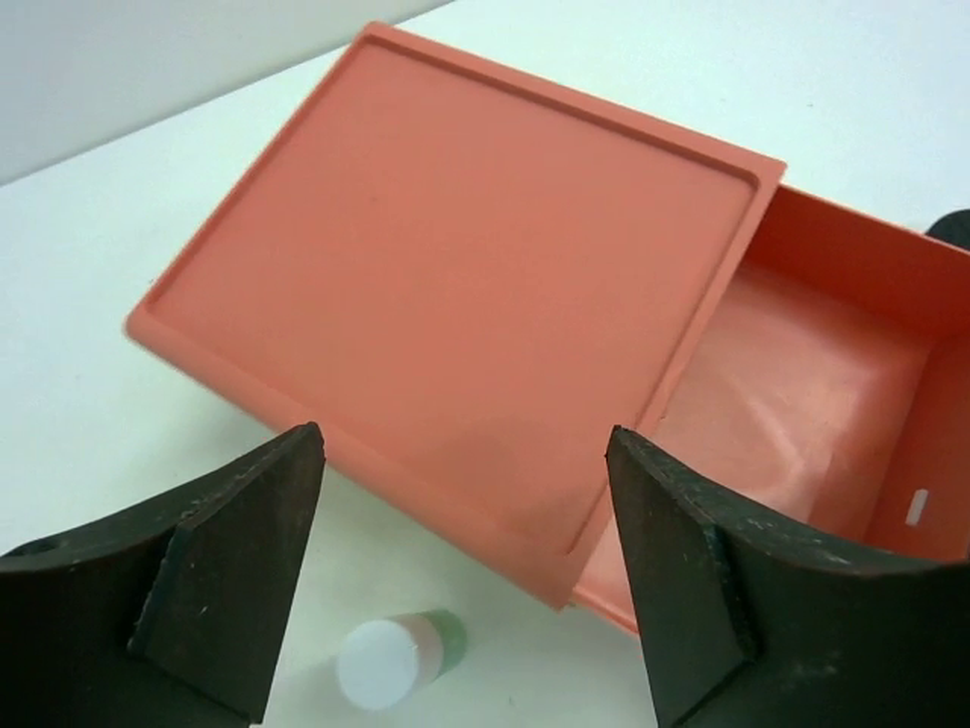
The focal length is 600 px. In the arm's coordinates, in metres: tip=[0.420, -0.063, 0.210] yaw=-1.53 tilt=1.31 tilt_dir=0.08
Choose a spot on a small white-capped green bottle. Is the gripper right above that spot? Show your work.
Small white-capped green bottle: pixel (397, 657)
Where the gripper would land: (493, 487)
Gap right in the image ≈ -0.039 m
Gap up in the image ≈ -0.051 m
Image right, in the arm's axes = (cos(yaw), sin(yaw)) = (cos(-1.53), sin(-1.53)) = (0.041, -0.999)
Image up, in the arm's axes = (-sin(yaw), cos(yaw)) = (0.999, 0.041)
Move = gap right * image right + gap up * image up = -0.039 * (0.041, -0.999) + (-0.051) * (0.999, 0.041) = (-0.053, 0.037) m
Goal = tip + move = (0.420, -0.063) + (-0.053, 0.037) = (0.367, -0.026) m
Distance to move = sqrt((-0.053)^2 + 0.037^2) = 0.065 m
Lined up (within 0.02 m)? 0.065 >= 0.02, so no
